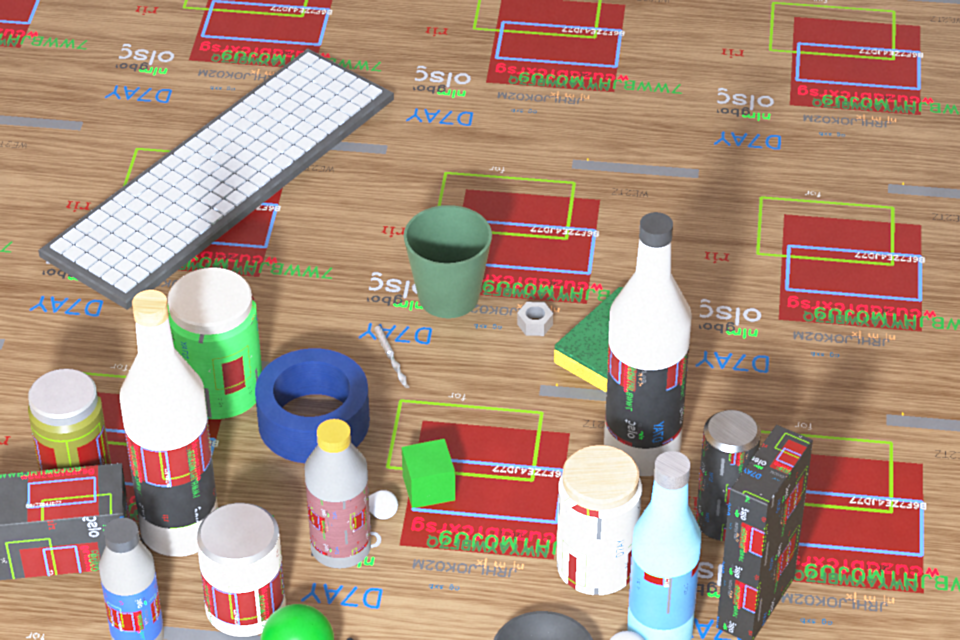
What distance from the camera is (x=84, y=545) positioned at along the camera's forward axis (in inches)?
91.50

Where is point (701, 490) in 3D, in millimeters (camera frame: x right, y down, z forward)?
(208, 160, 2345)

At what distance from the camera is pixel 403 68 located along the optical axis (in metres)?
2.881

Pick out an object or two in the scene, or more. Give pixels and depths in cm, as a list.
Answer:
- can [723, 466]: 229.7 cm
- nut [535, 312]: 258.5 cm

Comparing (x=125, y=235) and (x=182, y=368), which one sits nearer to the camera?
(x=182, y=368)

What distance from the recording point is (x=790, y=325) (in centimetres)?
258.2

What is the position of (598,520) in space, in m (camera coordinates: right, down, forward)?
(0.107, 0.181, 2.248)

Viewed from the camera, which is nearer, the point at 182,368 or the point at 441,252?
the point at 182,368

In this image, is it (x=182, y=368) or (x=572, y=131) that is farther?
(x=572, y=131)

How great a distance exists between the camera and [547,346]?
2.561m

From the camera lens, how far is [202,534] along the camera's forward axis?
2241mm

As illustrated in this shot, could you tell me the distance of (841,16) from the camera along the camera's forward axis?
294.7 cm

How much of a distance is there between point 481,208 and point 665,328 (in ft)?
1.517

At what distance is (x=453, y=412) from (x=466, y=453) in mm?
57

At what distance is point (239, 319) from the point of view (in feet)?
7.902

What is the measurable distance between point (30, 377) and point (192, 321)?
9.15 inches

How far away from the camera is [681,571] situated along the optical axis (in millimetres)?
2195

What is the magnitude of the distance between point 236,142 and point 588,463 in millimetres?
702
